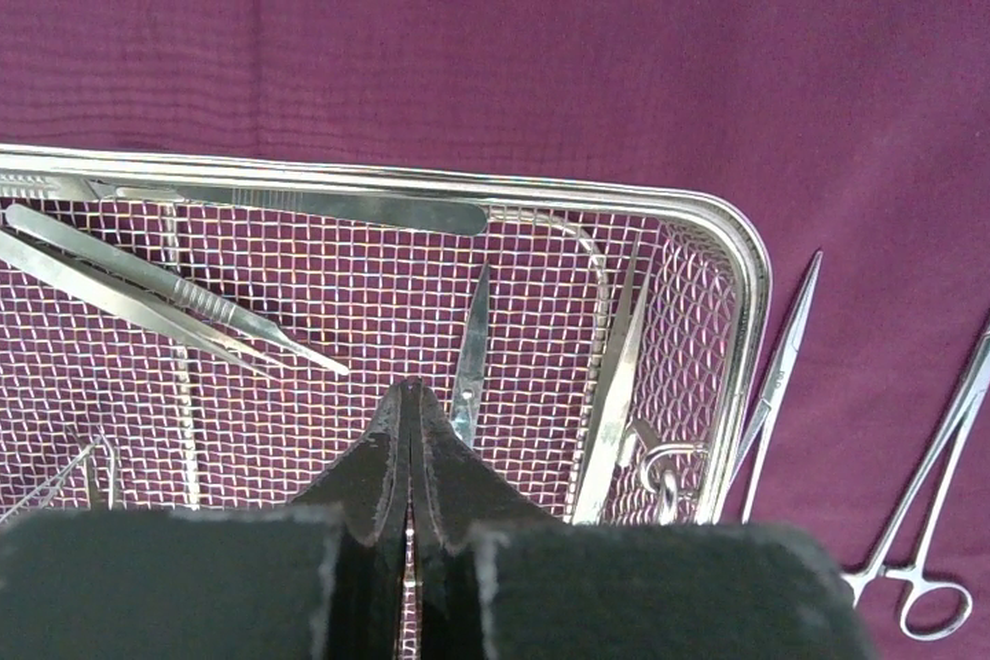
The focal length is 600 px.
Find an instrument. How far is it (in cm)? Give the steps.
Position in the image: (28, 220)
Edge pixels: (6, 209), (348, 371)
Apparent size = √((348 − 6)² + (371 − 209)²) = 378 px
Physical size ≈ 12.7 cm
Depth = focal length × physical size / apparent size = 600 × 12.7 / 378 = 20.2 cm
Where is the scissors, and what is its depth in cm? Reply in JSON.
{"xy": [956, 425], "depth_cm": 21.8}
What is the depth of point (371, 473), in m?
0.09
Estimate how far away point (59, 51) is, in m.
0.19
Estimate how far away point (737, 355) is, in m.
0.14
